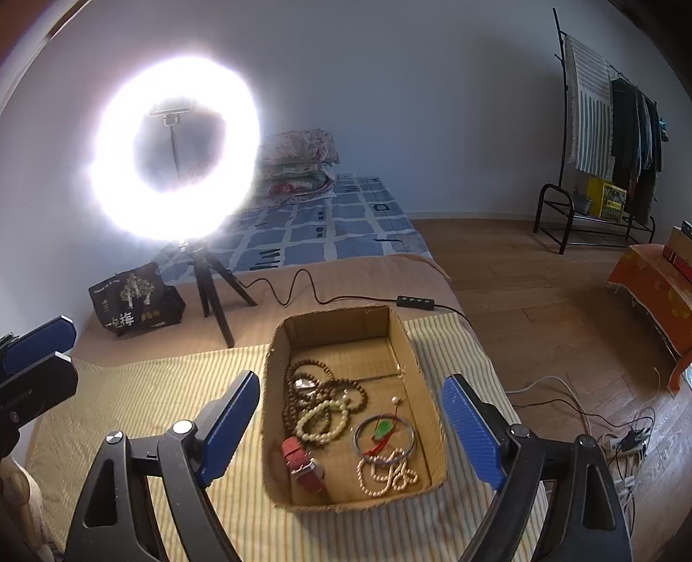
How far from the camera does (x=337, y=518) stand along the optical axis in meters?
0.211

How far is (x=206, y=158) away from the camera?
0.296 m

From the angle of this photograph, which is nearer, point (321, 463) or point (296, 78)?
point (321, 463)

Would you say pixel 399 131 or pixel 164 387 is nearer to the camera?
pixel 164 387

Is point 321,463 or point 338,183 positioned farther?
point 338,183

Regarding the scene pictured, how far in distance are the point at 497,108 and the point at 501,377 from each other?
166.6 cm

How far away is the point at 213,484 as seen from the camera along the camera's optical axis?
0.783 feet

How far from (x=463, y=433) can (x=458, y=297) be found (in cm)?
101.7

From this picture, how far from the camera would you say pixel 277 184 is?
1070 millimetres

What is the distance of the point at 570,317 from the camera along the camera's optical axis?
0.840 metres

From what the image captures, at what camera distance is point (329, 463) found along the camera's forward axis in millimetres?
263

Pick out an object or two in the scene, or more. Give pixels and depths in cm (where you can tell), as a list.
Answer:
- black tripod [208, 281]: 41.1 cm
- lit ring light [173, 151]
- cream bead bracelet [322, 422]
- striped yellow cloth [143, 402]: 33.0 cm
- black bag [134, 298]: 44.1 cm
- shallow cardboard box [426, 402]: 26.9 cm

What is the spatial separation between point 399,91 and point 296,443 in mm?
1727

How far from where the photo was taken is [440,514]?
0.666ft

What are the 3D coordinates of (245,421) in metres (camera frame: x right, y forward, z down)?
(-0.041, 0.092, 0.048)

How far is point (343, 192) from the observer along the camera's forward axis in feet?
3.995

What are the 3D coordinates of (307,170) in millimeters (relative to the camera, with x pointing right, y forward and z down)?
(-174, 1029, -552)

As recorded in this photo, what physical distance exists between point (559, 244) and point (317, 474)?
1.830 metres
